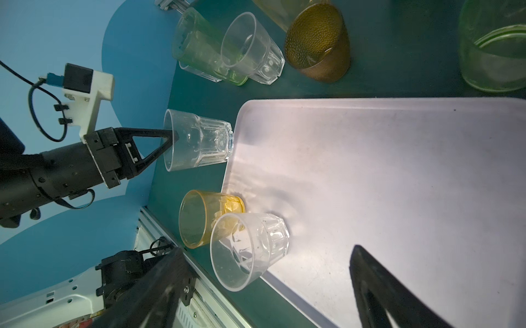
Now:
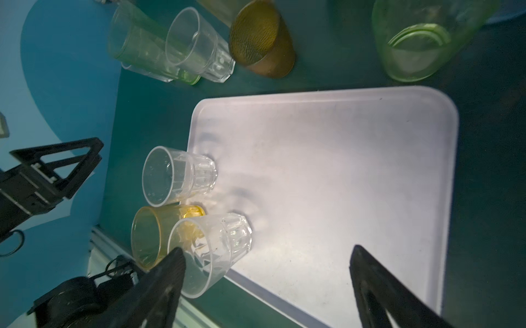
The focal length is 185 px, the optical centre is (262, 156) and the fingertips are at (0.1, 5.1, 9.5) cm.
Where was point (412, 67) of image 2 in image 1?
[503, 76]
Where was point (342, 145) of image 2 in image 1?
[401, 157]
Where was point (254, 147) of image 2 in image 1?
[298, 151]
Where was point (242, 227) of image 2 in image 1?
[280, 229]
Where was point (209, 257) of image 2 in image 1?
[249, 254]
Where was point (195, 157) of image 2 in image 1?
[238, 155]
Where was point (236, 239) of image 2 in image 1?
[274, 240]
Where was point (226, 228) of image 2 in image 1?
[266, 228]
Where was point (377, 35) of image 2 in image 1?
[464, 37]
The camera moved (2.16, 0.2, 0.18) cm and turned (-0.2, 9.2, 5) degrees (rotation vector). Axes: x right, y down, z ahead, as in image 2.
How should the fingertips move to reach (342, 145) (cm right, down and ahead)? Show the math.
Same point in image 1: (401, 157)
Lens distortion: small
With the camera's turn undone = (401, 157) rotated by (0.2, -9.2, -5) degrees = (359, 147)
Disparity in x = 359 - 342 = 17 px
Pixels from centre = 359 - 262 = 97 px
Depth = (focal length * move right - pixels from centre * move ahead) / disparity = (185 * 2.16 - 97 * 0.18) / 17 = (399.6 - 17.46) / 17 = 382.14 / 17 = 22.5 cm
Right of the camera = (x - centre x) * depth / focal length = (342 - 262) * 22.5 / 185 = 9.7 cm
Down from the camera = (y - centre y) * depth / focal length = (145 - 156) * 22.5 / 185 = -1.3 cm
From the fingertips = (right, down, depth) - fingertips = (9.7, -1.3, 22.5) - (0.1, 5.1, 9.5) = (9.6, -6.4, 13.0) cm
Would closing now pinch that exact spot? no
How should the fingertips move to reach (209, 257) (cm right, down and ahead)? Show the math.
Same point in image 1: (249, 254)
Lens distortion: small
With the camera's turn undone = (249, 254) rotated by (0.2, -9.2, -5) degrees = (227, 257)
Disparity in x = 227 - 209 = 18 px
Pixels from centre = 227 - 262 = -35 px
Depth = (focal length * move right - pixels from centre * move ahead) / disparity = (185 * 2.16 - (-35) * 0.18) / 18 = (399.6 - (-6.3)) / 18 = 405.9 / 18 = 22.5 cm
Right of the camera: about -6.5 cm
Down from the camera: about 11.6 cm
From the fingertips = (right, down, depth) - fingertips = (-6.5, 11.6, 22.5) - (0.1, 5.1, 9.5) = (-6.6, 6.5, 13.0) cm
Would closing now pinch that exact spot? no
